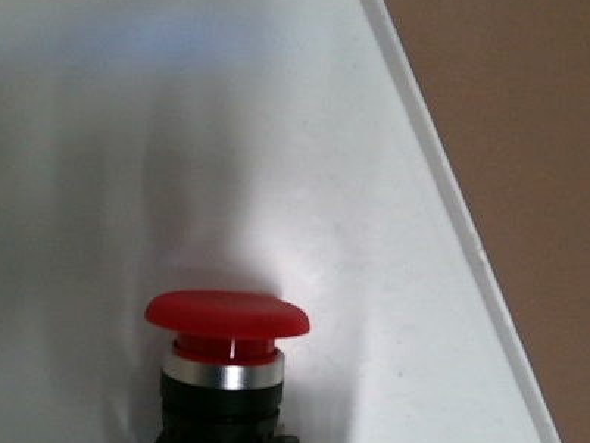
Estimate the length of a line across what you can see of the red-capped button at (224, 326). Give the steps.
True size ≈ 3.8 cm
Endpoints: (154, 324), (307, 330)
Apparent size = sqrt((307 - 154)^2 + (330 - 324)^2) = 153 px
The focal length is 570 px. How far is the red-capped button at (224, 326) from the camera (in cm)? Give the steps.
Depth = focal length * true size / apparent size = 570 * 3.8 / 153 = 14.2 cm
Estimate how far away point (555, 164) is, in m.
0.169
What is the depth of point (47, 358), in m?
0.157
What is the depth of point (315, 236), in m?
0.159
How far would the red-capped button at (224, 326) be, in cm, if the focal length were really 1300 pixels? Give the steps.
Depth = focal length * true size / apparent size = 1300 * 3.8 / 153 = 32.3 cm
